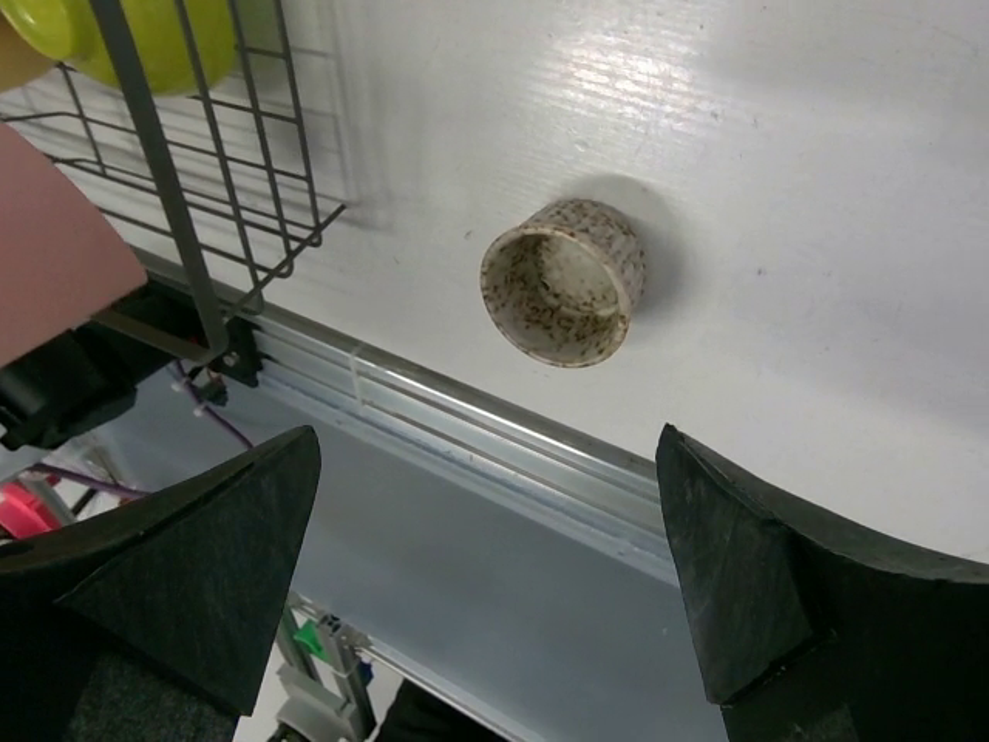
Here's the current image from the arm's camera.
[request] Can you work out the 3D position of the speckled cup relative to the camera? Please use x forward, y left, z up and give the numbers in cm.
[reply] (30.0, -2.9, 4.6)
